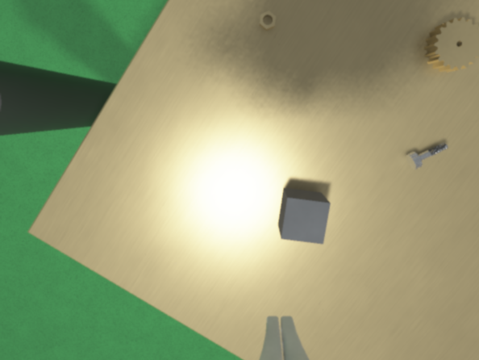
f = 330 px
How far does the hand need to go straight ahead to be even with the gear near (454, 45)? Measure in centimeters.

22.8 centimeters ahead.

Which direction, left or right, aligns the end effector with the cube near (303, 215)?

I'm going with right.

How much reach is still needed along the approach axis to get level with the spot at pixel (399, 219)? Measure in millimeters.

Close to 250 millimeters.

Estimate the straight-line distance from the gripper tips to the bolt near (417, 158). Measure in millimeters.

289 millimeters in a straight line.

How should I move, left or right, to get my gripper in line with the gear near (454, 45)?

Right, no doubt.

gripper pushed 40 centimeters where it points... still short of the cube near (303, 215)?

no

